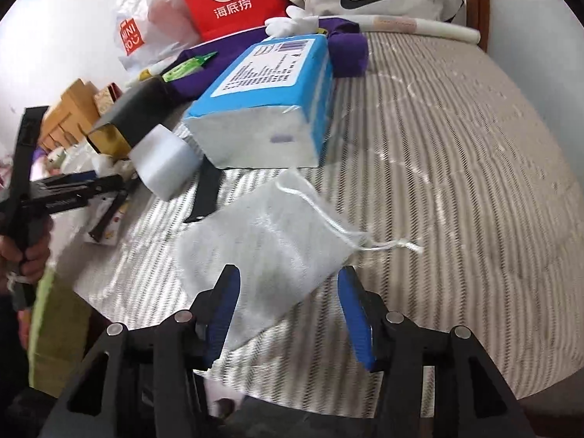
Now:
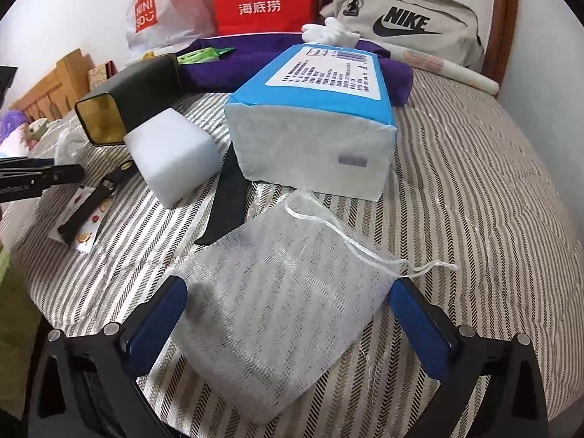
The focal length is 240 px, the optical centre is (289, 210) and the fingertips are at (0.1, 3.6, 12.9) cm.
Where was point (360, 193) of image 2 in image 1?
[301, 163]
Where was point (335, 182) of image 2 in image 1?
[278, 158]
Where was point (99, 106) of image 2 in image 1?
[106, 133]
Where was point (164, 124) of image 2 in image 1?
[153, 139]
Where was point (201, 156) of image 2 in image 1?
[181, 159]
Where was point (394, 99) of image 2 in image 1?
[355, 70]
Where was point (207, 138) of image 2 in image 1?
[183, 145]
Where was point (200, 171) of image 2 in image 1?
[183, 170]
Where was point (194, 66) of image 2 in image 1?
[179, 81]
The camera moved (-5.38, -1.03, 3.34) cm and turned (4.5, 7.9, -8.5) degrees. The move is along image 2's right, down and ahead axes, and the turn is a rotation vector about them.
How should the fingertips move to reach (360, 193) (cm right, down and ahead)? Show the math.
Same point in image 1: (301, 163)
Lens distortion: small
Without the rotation = (301, 163) rotated by (-4.5, -7.9, 8.5) degrees = (273, 182)
Disparity in x = 273 - 360 = -87 px
Pixels from centre = 273 - 289 = -16 px
Depth = (focal length * move right - pixels from centre * move ahead) / disparity = (240 * (-5.38) - (-16) * 3.34) / (-87) = (-1291.2 - (-53.44)) / (-87) = -1237.76 / (-87) = 14.2 cm
Right of the camera ~ 4.4 cm
Down from the camera ~ -1.0 cm
Offset = (right, down, depth) - fingertips = (4.4, -1.0, 14.2) - (0.1, 3.6, 12.9) = (4.3, -4.6, 1.3) cm
If I closed now, would that point be between the fingertips? no
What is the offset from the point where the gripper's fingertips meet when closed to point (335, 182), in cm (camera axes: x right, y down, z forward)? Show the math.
Same point in image 1: (278, 158)
Lens distortion: small
Without the rotation = (278, 158) rotated by (-4.5, -7.9, 8.5) degrees = (251, 173)
Disparity in x = 251 - 335 = -84 px
Pixels from centre = 251 - 289 = -38 px
Depth = (focal length * move right - pixels from centre * move ahead) / disparity = (240 * (-5.38) - (-38) * 3.34) / (-84) = (-1291.2 - (-126.92)) / (-84) = -1164.28 / (-84) = 13.9 cm
Right of the camera = (x - centre x) * depth / focal length = (335 - 289) * 13.9 / 240 = 2.7 cm
Down from the camera = (y - centre y) * depth / focal length = (182 - 210) * 13.9 / 240 = -1.6 cm
Offset = (right, down, depth) - fingertips = (2.7, -1.6, 13.9) - (0.1, 3.6, 12.9) = (2.6, -5.2, 1.0) cm
If I closed now, would that point be between the fingertips? no
